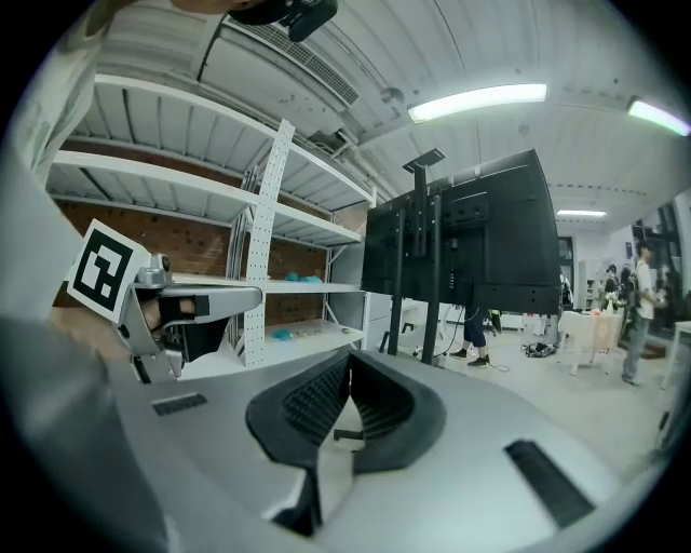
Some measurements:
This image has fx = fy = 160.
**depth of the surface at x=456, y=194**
67 cm.

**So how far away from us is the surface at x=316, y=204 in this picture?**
165 cm.

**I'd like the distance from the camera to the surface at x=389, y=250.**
105 cm.

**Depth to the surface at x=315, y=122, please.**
122 cm.

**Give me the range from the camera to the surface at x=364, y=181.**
208 cm.

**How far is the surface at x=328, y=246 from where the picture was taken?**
180 cm.

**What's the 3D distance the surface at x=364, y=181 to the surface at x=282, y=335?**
210 cm.

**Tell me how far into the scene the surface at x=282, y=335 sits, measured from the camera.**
107 cm.

